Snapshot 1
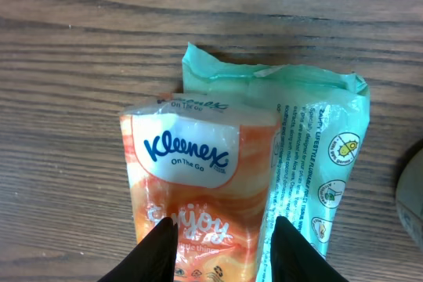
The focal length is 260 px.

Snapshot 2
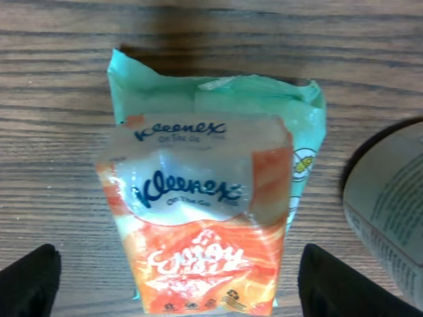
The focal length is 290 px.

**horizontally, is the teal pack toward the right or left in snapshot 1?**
right

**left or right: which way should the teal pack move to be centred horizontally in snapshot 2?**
right

